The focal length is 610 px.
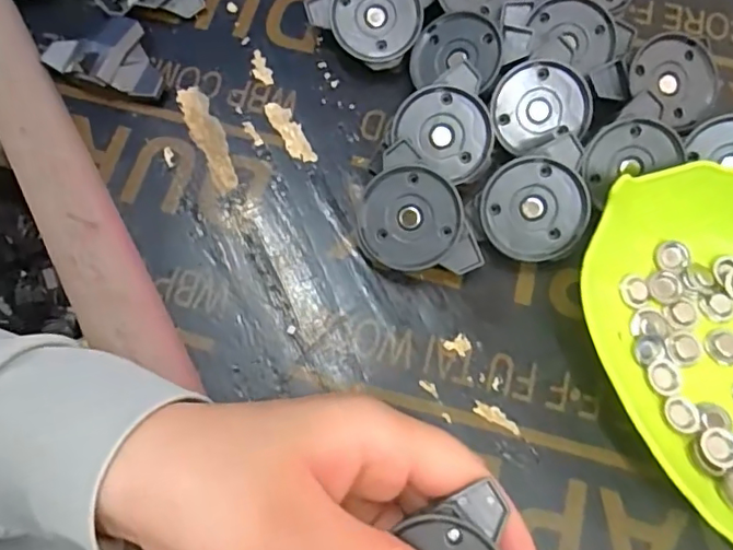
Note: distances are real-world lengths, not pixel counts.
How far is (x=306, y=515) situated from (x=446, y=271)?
0.12 meters

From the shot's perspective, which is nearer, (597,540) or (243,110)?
(597,540)

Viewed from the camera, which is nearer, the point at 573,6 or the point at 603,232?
the point at 603,232

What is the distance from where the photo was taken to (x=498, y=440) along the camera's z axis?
0.24 metres

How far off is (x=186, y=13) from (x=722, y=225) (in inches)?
10.43

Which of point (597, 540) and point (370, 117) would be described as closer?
point (597, 540)

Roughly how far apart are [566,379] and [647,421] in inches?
1.27

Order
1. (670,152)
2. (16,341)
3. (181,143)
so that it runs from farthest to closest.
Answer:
1. (181,143)
2. (670,152)
3. (16,341)

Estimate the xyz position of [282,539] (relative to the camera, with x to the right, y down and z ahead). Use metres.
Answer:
(-0.022, 0.070, 0.166)

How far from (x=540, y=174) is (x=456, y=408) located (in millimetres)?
100

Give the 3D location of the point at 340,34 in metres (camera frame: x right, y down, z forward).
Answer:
(-0.012, -0.113, 0.278)

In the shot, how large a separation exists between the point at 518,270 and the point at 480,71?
88 mm

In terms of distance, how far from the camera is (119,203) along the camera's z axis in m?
0.27

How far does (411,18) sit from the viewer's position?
0.28 m

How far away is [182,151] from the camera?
0.915 feet

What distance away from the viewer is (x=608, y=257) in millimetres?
246

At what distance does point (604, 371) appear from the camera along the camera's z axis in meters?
0.25

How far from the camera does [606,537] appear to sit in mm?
235

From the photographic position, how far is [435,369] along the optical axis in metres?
0.25

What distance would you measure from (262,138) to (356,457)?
160 millimetres

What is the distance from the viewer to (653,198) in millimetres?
247

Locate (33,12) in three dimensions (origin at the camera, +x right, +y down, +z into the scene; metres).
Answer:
(-0.168, -0.133, 0.296)

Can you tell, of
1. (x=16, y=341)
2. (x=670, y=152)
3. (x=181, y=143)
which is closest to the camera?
(x=16, y=341)
